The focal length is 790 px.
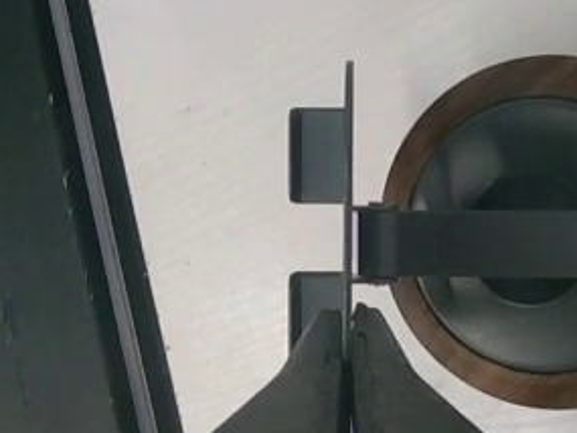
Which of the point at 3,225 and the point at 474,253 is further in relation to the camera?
the point at 3,225

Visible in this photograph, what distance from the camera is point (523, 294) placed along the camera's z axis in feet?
0.661

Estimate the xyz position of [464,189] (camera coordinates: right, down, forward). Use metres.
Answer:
(0.048, -0.007, 0.210)

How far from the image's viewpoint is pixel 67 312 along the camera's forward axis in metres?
0.374

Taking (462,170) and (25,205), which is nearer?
(462,170)

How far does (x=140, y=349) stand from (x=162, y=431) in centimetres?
3.7

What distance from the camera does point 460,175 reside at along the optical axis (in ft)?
0.692

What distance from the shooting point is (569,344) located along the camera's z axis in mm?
197

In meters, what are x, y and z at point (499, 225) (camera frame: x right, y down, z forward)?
(0.050, 0.002, 0.184)

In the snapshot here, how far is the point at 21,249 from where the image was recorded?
394mm

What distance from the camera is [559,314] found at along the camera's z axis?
0.648 ft

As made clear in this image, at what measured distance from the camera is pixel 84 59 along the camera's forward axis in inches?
14.57

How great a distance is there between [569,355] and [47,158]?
0.880 ft

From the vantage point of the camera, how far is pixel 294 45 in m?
0.291

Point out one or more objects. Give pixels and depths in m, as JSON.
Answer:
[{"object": "black strip", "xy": [9, 146], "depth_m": 0.400}]

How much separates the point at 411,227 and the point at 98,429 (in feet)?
0.747

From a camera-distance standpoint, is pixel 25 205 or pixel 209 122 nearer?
pixel 209 122

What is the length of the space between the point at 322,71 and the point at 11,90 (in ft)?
0.612
